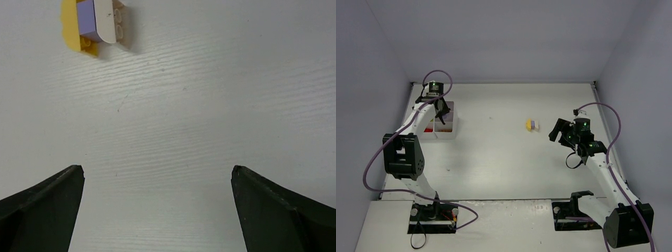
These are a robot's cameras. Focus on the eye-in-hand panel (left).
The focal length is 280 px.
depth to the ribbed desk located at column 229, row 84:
25.5 cm.
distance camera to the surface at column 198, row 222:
26.7 cm.
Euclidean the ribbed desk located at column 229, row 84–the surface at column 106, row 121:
13.2 cm.
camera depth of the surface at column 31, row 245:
9.0 cm.
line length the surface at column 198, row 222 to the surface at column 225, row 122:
10.0 cm.
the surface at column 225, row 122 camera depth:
25.7 cm.
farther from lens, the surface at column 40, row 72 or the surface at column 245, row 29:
The surface at column 40, row 72.
